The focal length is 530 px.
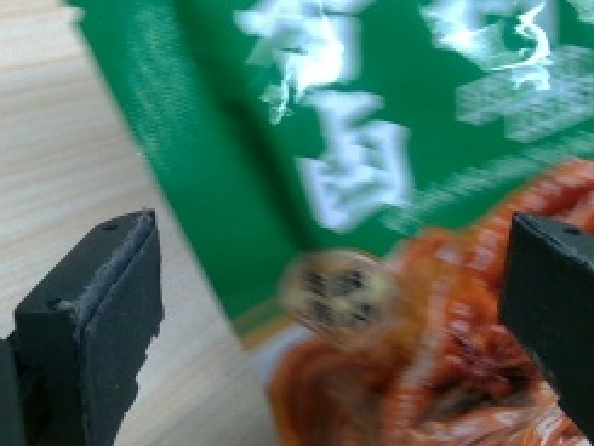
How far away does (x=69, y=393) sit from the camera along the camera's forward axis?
6.8cm

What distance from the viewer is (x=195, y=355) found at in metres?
0.170

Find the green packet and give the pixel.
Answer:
(355, 78)

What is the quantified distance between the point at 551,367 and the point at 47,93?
209 mm

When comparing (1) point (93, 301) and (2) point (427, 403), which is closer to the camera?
(1) point (93, 301)

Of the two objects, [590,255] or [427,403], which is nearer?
[590,255]

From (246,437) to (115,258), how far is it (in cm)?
10.2

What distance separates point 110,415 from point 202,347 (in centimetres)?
9.6

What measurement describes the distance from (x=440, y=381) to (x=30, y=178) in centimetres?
15.5

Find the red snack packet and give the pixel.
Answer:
(449, 384)

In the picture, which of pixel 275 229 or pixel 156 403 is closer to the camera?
pixel 275 229

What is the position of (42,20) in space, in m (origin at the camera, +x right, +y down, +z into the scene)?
(-0.119, -0.094, 0.240)

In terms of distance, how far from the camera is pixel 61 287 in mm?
70

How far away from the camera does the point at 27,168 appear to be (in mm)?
191

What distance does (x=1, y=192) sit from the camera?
0.598ft

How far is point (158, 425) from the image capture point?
154 millimetres

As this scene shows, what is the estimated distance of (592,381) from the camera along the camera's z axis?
0.247 ft

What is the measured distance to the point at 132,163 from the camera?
0.208 meters

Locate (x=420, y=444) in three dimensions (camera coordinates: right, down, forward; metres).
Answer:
(0.030, 0.055, 0.131)
